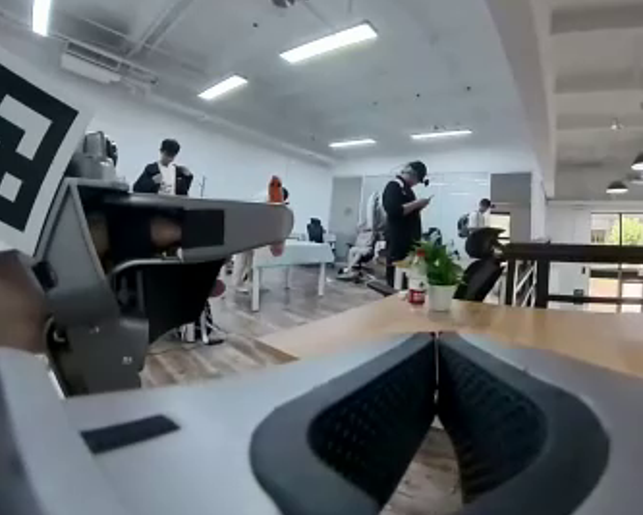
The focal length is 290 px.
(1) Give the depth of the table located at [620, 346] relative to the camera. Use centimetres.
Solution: Somewhere near 51.6 cm.
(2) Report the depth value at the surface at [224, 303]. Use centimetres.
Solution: 388.5 cm, roughly.
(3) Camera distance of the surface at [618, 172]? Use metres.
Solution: About 4.018 m.
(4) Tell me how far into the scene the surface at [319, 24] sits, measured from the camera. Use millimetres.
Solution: About 3296 mm.
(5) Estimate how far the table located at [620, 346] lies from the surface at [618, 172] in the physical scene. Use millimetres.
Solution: Approximately 6950 mm.
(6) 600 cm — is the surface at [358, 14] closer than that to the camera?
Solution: yes
